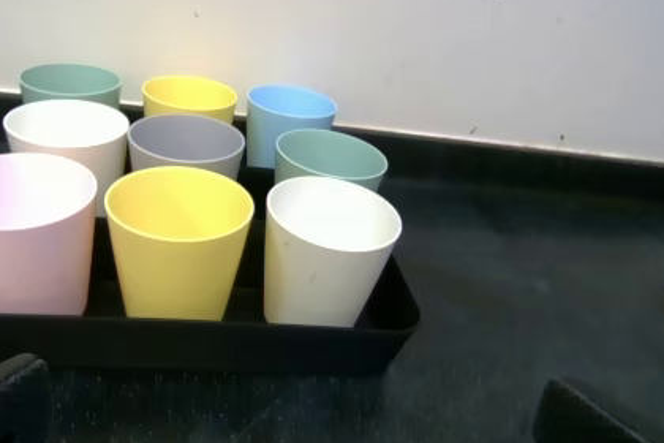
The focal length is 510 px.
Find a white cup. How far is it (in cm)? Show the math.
Pixel: (332, 209)
Opposite edges: (328, 325), (336, 178)
Apparent size = √((336 − 328)² + (325 − 178)²) = 147 px
Real size ≈ 9.2 cm
Depth = focal length × real size ÷ apparent size = 510 × 9.2 ÷ 147 = 31.9 cm
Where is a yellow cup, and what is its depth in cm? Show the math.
Pixel: (177, 208)
Opposite edges: (179, 166), (179, 317)
Apparent size = 317 − 166 = 151 px
Real size ≈ 8.7 cm
Depth = focal length × real size ÷ apparent size = 510 × 8.7 ÷ 151 = 29.4 cm
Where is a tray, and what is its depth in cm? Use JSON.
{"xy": [100, 339], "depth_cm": 26.7}
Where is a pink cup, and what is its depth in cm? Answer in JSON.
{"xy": [13, 200], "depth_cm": 28.7}
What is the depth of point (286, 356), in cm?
28.9
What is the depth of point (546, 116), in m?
0.56
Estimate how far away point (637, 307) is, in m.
0.42
